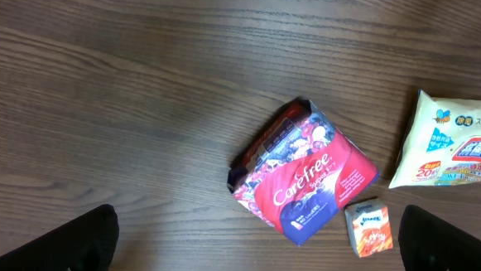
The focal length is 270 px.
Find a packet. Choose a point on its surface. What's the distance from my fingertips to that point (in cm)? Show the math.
Where the fingertips would meet: at (251, 220), depth ~ 9.5 cm
Packet: at (459, 152), depth ~ 32.0 cm
Forward = object depth - fingertip depth = 32.0 - 9.5 = 22.5 cm
Right of the fingertips ~ 24.9 cm
Down from the fingertips ~ -0.1 cm
Distance = sqrt(forward**2 + right**2 + down**2) = sqrt(22.5**2 + 24.9**2 + (-0.1)**2) = 33.6 cm
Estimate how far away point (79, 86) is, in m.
0.280
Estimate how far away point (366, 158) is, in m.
0.295
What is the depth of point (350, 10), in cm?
28.7
